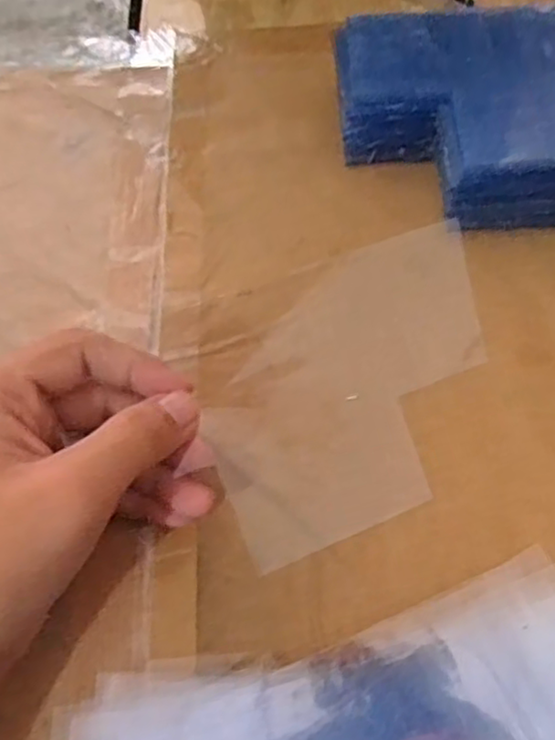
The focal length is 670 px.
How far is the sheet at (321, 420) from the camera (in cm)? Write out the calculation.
Edges: (210, 452), (482, 332)
Real size ≈ 13.4 cm
Size in the image = √((482 - 210)² + (452 - 332)²) = 297 px
Depth = focal length × real size / size in the image = 670 × 13.4 / 297 = 30.2 cm
